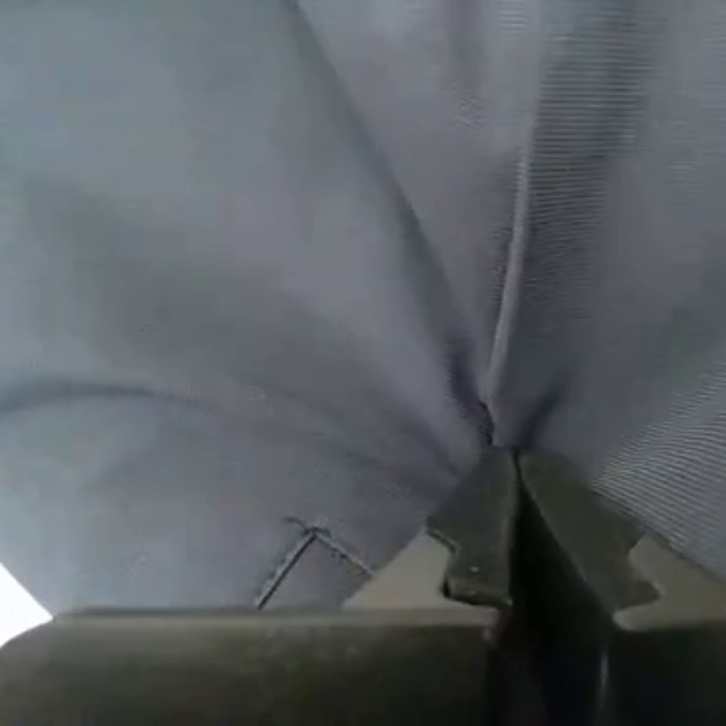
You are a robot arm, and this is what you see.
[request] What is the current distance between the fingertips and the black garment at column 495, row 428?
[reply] 8 millimeters in a straight line.
